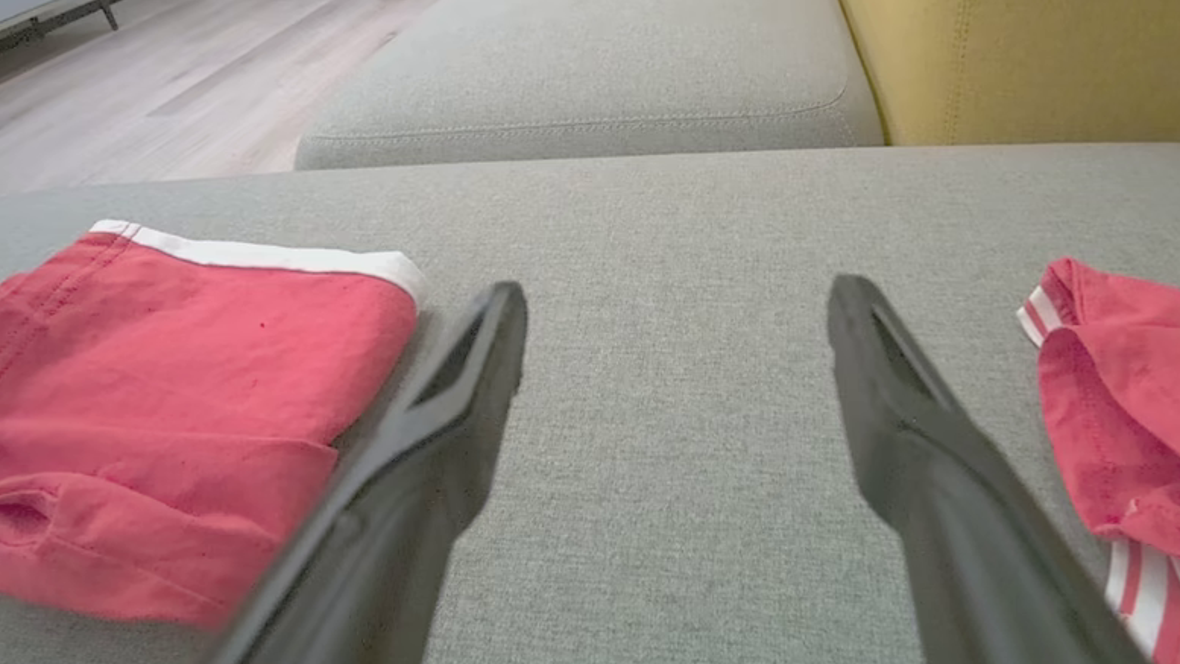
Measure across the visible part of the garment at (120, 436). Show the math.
Physical size ≈ 15.5 cm
Endpoints: (6, 592), (261, 245)
Apparent size = √((261 − 6)² + (592 − 245)²) = 431 px
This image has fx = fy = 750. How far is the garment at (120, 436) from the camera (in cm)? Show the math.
Distance = focal length × physical size / apparent size = 750 × 15.5 / 431 = 27.0 cm
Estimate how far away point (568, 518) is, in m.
0.25
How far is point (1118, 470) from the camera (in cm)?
22.8
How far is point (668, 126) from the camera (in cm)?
64.0
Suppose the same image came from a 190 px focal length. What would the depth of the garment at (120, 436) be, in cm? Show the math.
Distance = focal length × physical size / apparent size = 190 × 15.5 / 431 = 6.8 cm
